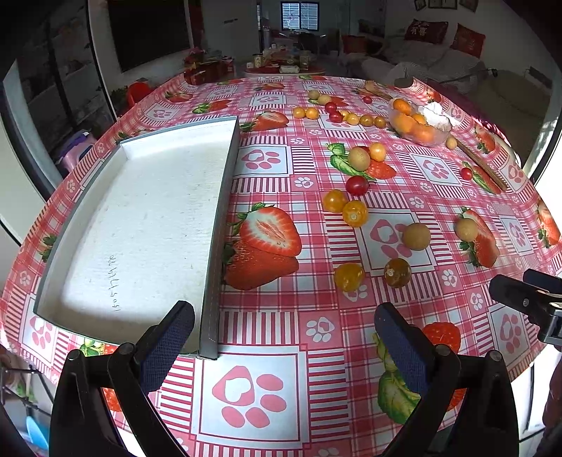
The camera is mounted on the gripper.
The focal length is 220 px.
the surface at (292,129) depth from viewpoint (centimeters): 30.0
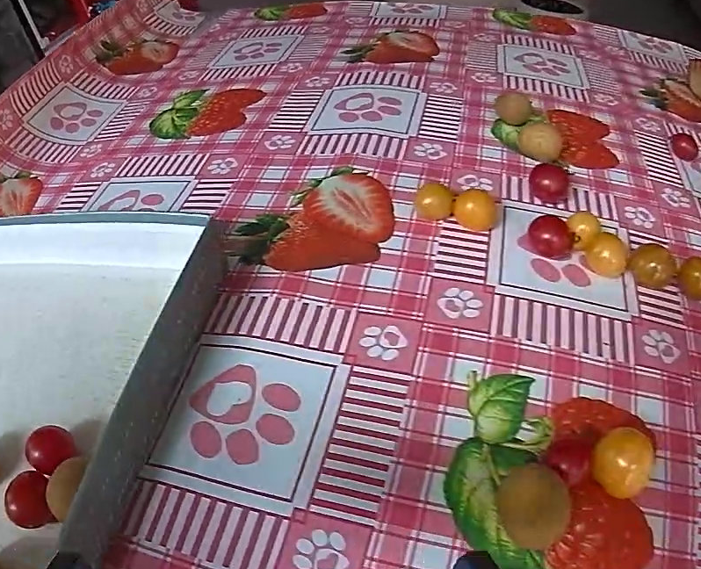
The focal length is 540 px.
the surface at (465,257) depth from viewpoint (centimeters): 26.0
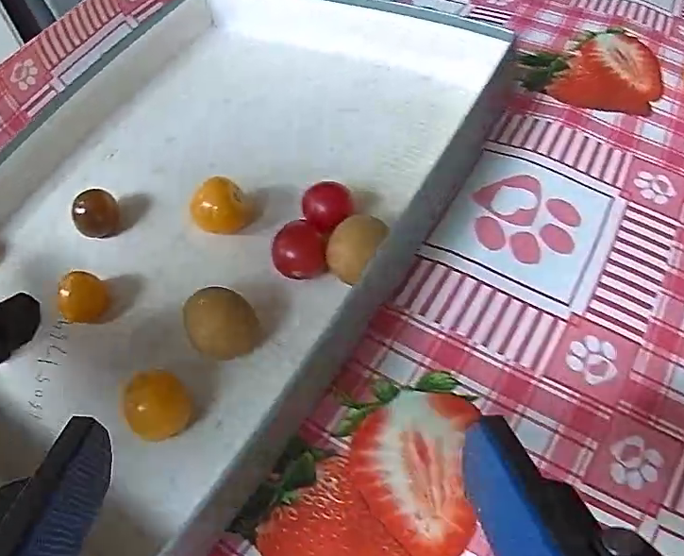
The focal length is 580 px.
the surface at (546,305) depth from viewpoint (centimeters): 20.8
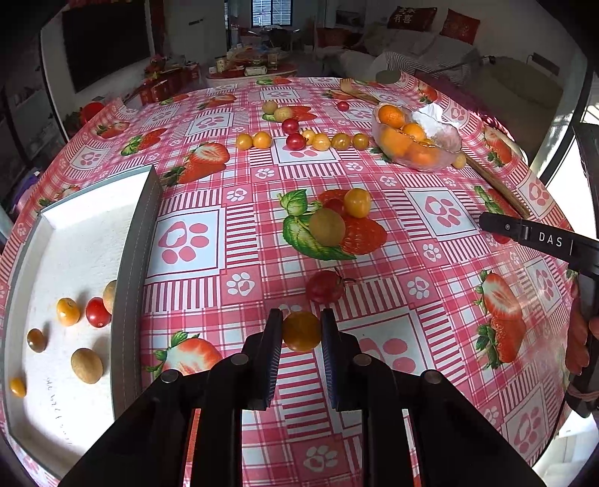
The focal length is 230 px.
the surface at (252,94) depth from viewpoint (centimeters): 38.3
